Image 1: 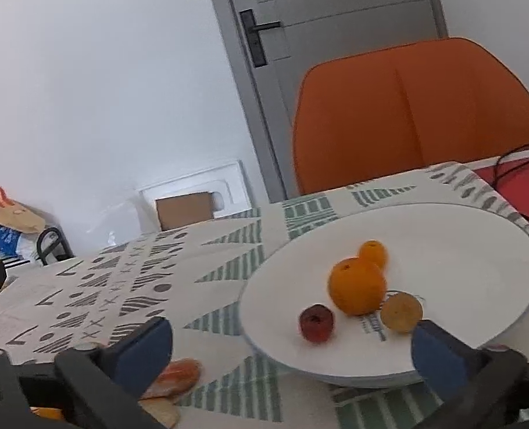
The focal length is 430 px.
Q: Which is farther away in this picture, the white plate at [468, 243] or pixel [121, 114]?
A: Pixel [121, 114]
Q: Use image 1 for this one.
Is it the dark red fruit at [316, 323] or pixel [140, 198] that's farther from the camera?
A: Pixel [140, 198]
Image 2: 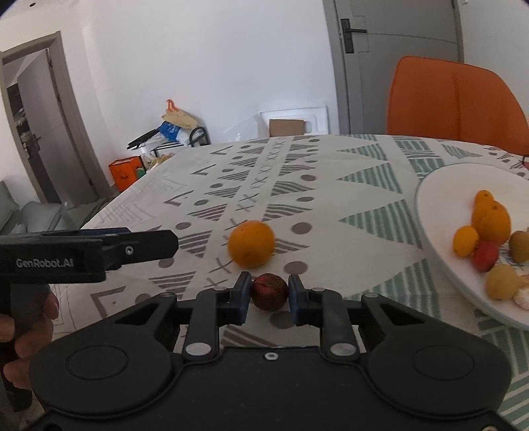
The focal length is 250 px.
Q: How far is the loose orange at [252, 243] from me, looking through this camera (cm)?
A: 18.6 cm
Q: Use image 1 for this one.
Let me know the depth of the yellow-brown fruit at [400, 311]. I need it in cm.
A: 25.5 cm
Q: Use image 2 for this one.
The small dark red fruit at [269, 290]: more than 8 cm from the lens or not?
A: Yes
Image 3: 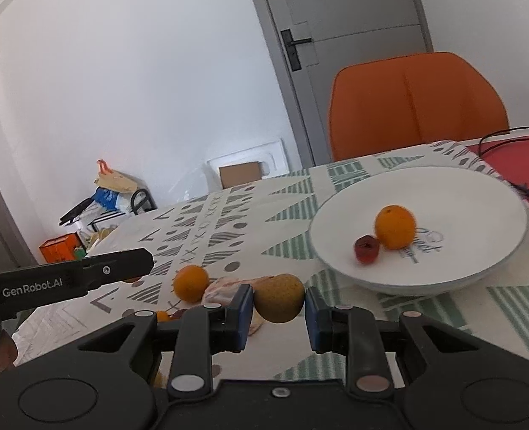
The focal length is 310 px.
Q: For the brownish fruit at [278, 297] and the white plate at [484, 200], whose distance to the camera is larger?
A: The white plate
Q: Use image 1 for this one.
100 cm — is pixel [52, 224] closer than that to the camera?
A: No
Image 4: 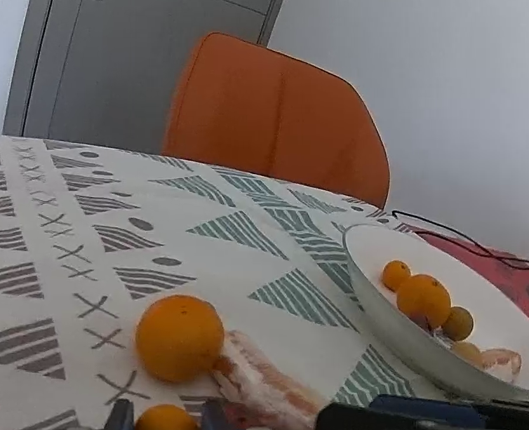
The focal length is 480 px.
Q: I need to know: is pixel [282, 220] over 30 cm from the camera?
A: Yes
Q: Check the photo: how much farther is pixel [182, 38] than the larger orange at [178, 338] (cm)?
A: 142.2 cm
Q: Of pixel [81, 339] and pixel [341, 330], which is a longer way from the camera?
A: Pixel [341, 330]
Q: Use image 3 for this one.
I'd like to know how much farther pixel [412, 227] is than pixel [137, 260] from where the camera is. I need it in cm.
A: 9.7 cm
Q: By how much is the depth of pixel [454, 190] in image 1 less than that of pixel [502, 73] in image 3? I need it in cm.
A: 38.5 cm
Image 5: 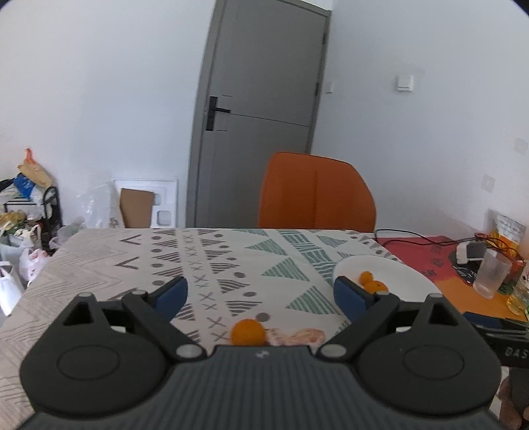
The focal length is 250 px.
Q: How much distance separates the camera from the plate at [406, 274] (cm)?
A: 38.6 cm
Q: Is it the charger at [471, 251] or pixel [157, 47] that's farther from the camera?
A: Pixel [157, 47]
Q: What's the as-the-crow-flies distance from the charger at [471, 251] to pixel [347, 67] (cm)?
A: 136.0 cm
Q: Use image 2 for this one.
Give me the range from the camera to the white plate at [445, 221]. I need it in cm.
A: 17.3 cm
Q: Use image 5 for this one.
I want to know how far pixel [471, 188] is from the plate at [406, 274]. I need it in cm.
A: 62.2 cm
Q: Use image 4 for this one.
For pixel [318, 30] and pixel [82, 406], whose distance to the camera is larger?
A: Pixel [318, 30]
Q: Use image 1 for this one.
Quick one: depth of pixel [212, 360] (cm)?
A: 29.9 cm
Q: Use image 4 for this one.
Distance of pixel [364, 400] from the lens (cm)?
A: 23.4 cm
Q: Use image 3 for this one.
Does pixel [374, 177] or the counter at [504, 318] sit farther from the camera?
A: Pixel [374, 177]
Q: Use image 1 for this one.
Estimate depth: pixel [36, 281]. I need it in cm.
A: 56.6 cm
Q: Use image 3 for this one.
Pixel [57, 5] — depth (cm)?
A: 145.1 cm
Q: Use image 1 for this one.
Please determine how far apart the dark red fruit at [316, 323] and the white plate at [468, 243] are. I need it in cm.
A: 13.2 cm
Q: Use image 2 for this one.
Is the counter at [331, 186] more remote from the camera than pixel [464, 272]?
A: Yes
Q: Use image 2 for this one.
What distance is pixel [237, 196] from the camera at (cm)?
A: 28.9 cm
